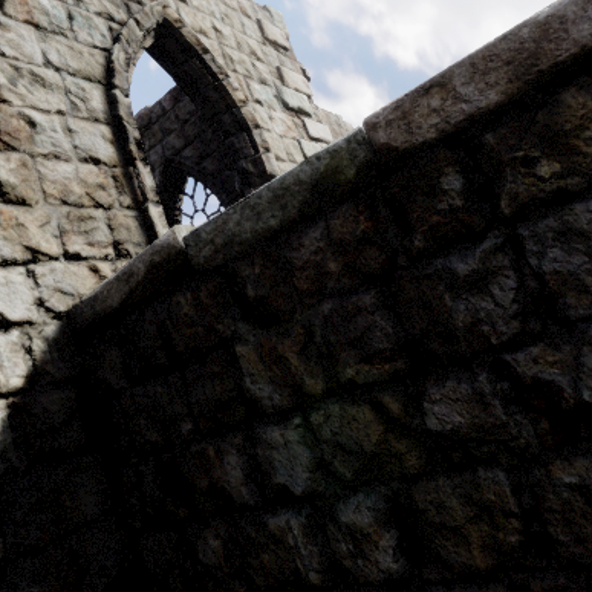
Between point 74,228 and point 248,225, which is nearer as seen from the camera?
point 248,225

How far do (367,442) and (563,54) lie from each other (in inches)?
69.9

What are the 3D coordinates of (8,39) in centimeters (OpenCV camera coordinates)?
(-222, -201, 379)

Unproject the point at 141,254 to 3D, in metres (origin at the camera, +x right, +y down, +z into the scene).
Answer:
(-0.90, -0.26, 2.98)

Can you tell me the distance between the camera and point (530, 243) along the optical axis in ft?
5.78

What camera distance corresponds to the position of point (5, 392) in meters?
3.08

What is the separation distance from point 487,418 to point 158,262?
1.93 m

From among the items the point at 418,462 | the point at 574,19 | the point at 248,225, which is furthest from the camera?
the point at 248,225

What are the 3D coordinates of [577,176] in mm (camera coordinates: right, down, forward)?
(1015, -429, 1633)

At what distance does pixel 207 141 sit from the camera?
28.2 feet

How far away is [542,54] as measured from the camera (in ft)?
5.25

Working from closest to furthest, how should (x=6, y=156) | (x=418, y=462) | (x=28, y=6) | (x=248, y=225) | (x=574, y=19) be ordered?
(x=574, y=19), (x=418, y=462), (x=248, y=225), (x=6, y=156), (x=28, y=6)

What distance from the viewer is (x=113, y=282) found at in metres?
3.15

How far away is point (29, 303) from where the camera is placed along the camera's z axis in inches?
131

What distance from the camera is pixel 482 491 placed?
2005mm

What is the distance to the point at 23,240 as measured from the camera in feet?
11.2

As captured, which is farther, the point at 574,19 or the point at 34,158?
the point at 34,158

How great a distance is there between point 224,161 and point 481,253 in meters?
7.19

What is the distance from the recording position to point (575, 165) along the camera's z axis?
5.35 feet

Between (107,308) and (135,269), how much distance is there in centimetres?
35

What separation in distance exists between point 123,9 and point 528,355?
5165mm

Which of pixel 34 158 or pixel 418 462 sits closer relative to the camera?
pixel 418 462

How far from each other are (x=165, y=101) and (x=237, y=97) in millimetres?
3834
